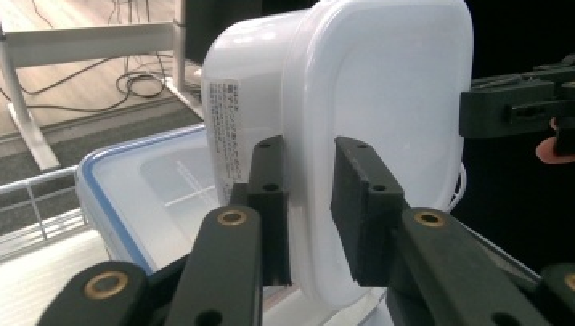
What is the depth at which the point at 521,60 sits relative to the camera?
3.240ft

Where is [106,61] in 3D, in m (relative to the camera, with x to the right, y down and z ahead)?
(-1.077, -0.602, 2.088)

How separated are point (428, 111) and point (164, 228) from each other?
0.474ft

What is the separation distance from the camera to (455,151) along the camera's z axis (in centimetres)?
19.4

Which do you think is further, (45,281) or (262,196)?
(45,281)

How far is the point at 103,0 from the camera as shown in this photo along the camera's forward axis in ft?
8.366

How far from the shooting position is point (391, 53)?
150 millimetres

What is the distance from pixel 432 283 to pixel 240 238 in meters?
0.036

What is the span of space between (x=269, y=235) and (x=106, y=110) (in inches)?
75.65

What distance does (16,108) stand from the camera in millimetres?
1451

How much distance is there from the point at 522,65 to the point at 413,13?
1.060 m

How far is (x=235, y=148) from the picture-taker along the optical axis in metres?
0.165

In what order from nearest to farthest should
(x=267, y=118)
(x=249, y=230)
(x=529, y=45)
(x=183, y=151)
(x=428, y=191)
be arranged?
(x=249, y=230) → (x=267, y=118) → (x=428, y=191) → (x=183, y=151) → (x=529, y=45)

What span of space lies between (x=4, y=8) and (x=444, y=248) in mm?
2762

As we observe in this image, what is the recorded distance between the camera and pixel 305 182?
120mm

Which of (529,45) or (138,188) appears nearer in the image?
(138,188)

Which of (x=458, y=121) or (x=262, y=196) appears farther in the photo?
(x=458, y=121)

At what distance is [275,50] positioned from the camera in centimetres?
13.2

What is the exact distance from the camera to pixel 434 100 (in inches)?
6.95

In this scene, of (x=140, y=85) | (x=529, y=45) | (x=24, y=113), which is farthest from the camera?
(x=140, y=85)

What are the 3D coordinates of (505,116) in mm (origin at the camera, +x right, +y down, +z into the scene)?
(105, -22, 168)

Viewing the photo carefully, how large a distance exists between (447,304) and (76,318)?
0.058m

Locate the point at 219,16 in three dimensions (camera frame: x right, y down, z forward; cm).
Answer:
(-34.0, -72.7, 175.6)
